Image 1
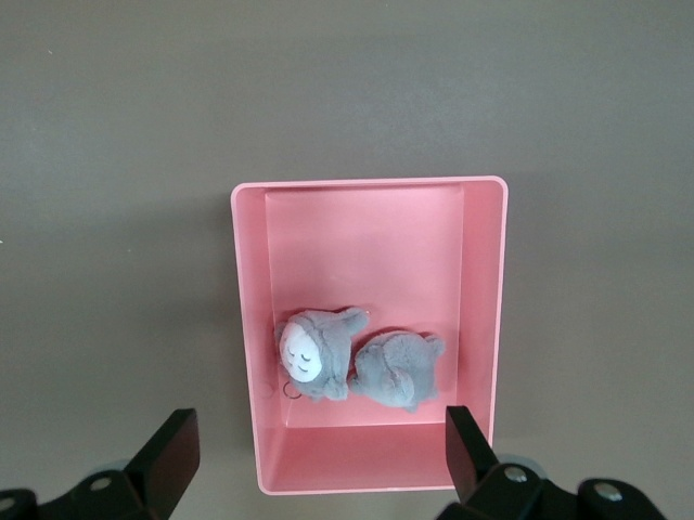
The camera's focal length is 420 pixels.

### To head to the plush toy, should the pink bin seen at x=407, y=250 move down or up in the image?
Down

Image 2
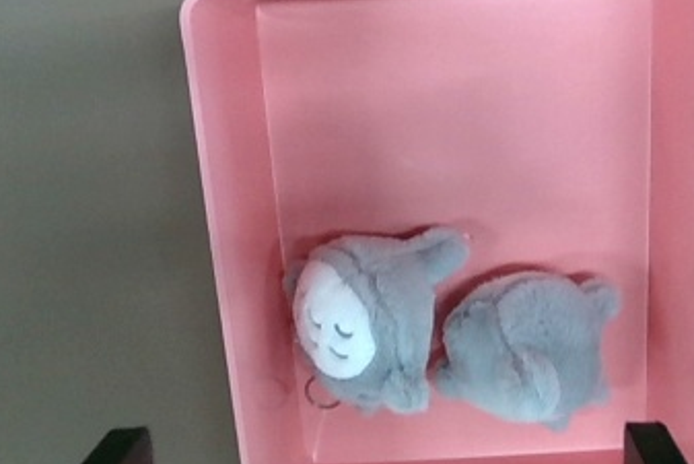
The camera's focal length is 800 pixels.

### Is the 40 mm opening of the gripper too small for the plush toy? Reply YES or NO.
YES

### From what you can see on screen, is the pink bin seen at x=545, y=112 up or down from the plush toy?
Up

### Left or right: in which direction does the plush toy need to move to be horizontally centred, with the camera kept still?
Left

